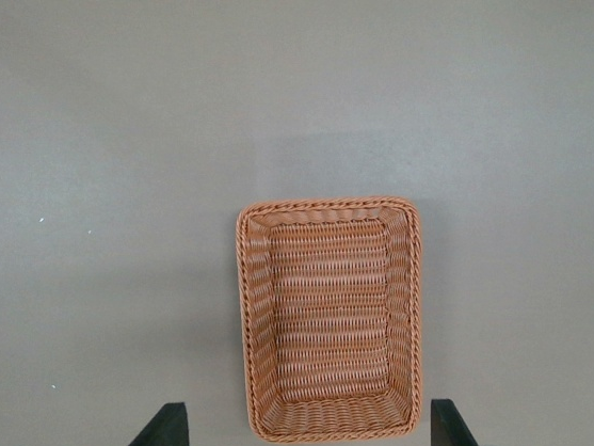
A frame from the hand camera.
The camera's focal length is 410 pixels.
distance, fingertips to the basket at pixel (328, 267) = 44.3 centimeters
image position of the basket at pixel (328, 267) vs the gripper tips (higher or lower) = higher
